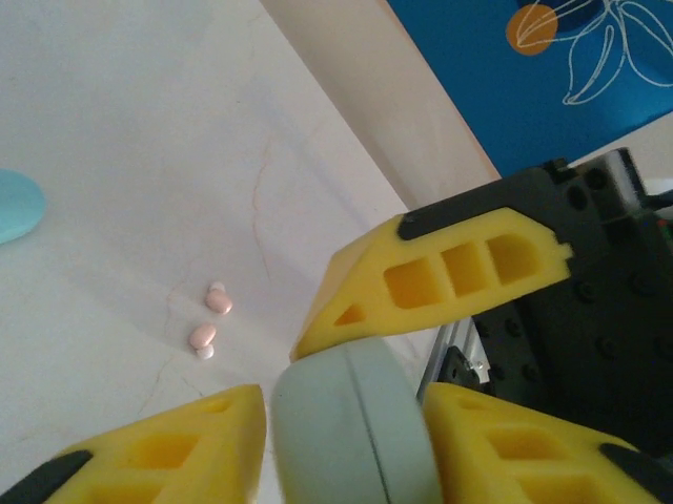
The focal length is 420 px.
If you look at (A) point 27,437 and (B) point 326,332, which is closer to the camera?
(B) point 326,332

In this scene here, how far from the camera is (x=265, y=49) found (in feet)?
1.802

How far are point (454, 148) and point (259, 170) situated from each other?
0.353 meters

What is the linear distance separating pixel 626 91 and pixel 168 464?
663 mm

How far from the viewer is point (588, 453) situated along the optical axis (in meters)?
0.062

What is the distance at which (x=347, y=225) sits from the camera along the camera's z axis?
52.0cm

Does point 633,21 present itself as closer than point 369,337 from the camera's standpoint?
No

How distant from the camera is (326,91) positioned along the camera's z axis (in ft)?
2.278

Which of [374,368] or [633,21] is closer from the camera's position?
[374,368]

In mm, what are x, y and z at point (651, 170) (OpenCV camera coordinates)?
(434, -112, 565)

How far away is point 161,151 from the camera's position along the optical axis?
1.192 ft

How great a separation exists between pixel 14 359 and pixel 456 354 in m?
0.491

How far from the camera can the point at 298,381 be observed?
0.257 feet

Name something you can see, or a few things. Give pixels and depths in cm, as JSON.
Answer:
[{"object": "charging case", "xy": [352, 431], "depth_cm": 7.1}, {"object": "pink earbuds", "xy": [218, 303], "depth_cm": 33.5}, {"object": "worktop", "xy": [126, 105], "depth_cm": 35.7}]

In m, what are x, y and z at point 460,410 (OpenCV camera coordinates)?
(0.023, 0.030, 0.078)

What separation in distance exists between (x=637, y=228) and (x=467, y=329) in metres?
0.568

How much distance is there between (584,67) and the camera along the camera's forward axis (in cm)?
53.9

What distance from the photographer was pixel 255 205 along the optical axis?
1.374ft
